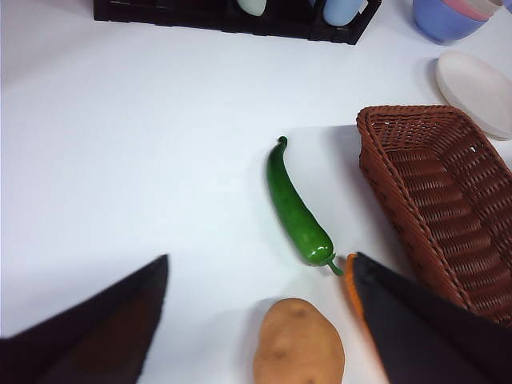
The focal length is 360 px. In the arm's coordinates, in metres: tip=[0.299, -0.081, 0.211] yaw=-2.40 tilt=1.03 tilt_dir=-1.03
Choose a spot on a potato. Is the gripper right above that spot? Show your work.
Potato: at (299, 351)
Spot straight below the gripper: (184, 370)
Error right in the picture ≈ 0.066 m
Error up in the picture ≈ 0.002 m
Picture right, in the arm's axes = (cos(yaw), sin(yaw)) = (cos(-2.40), sin(-2.40)) = (-0.737, -0.675)
Picture up, in the arm's axes = (-sin(yaw), cos(yaw)) = (0.675, -0.737)
Move = error right · picture right + error up · picture up = 0.066 · (-0.737, -0.675) + 0.002 · (0.675, -0.737) = (-0.047, -0.046) m
Goal = tip + move = (0.299, -0.081) + (-0.047, -0.046) = (0.252, -0.127) m
Distance to move = √((-0.047)² + (-0.046)²) = 0.066 m
Lined up (within 0.02 m)? 0.066 ≥ 0.02, so no
